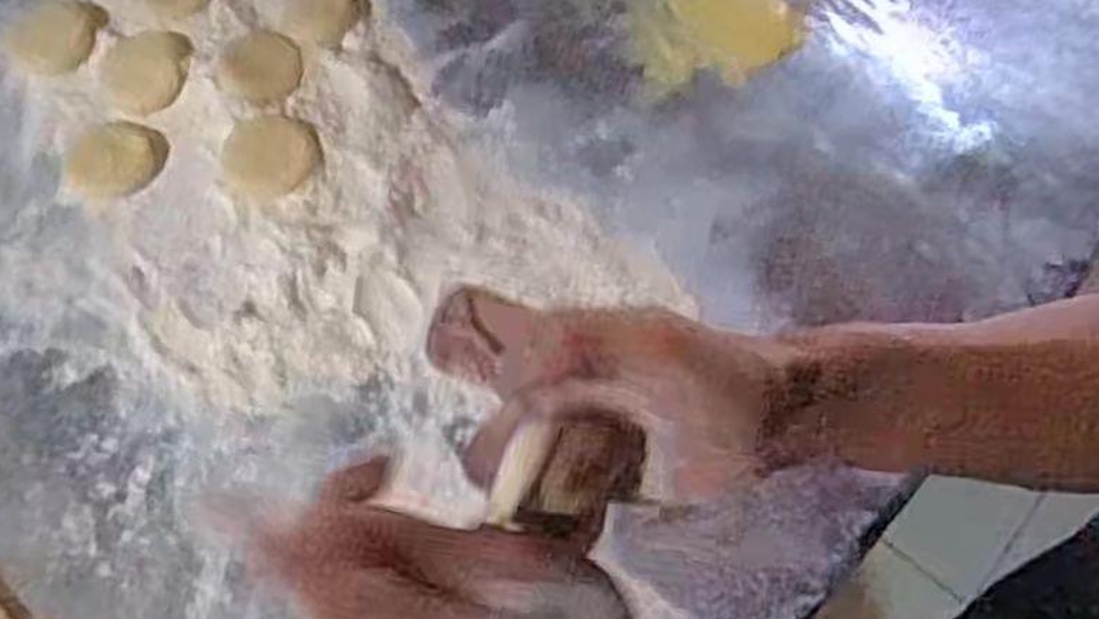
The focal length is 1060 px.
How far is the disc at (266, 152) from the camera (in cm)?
57.2
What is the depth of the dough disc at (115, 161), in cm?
58.5
